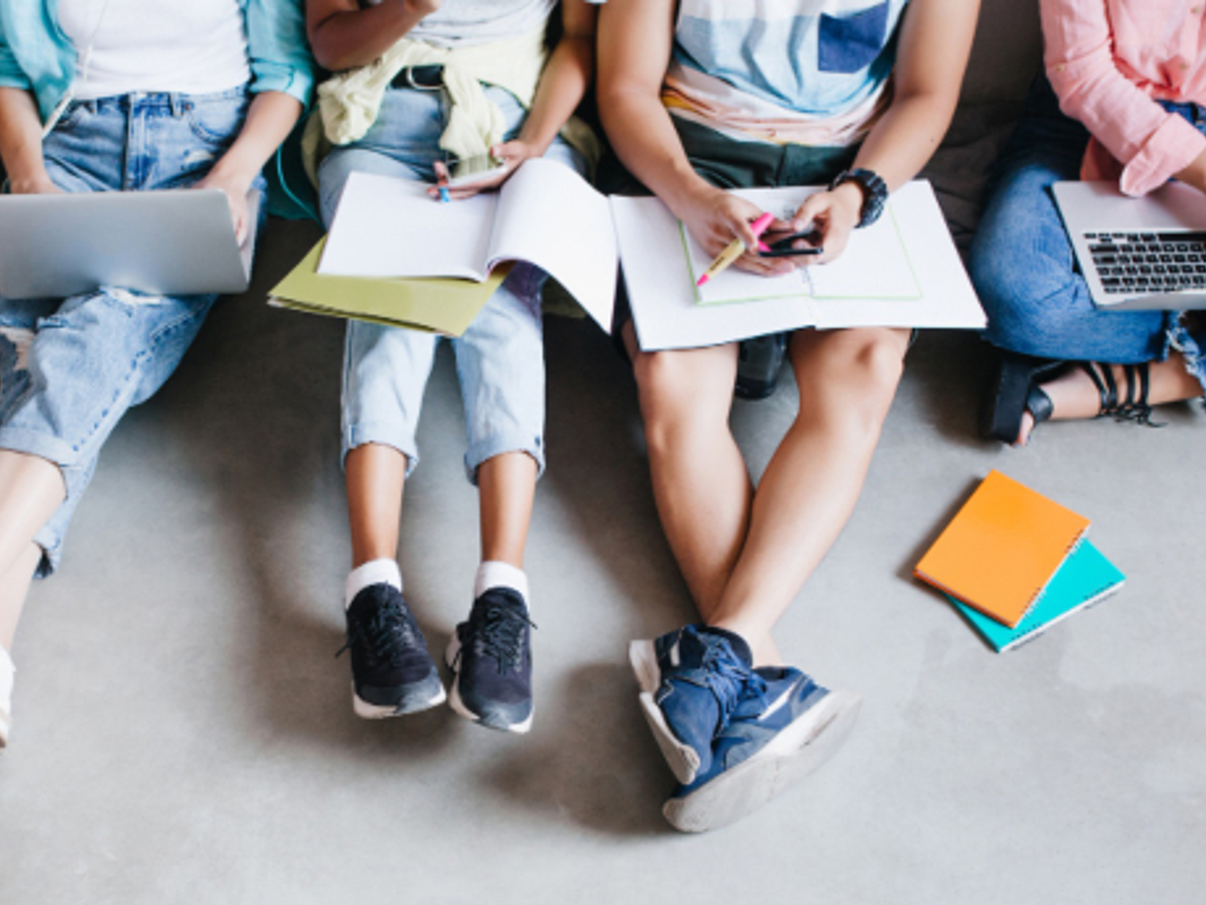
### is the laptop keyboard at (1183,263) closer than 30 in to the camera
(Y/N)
N

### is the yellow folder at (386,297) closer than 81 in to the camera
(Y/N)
Y

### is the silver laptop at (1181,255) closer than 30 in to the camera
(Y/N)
N

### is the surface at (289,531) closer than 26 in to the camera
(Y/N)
N

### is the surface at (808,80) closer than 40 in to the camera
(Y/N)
N

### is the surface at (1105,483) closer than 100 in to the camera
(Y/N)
Y

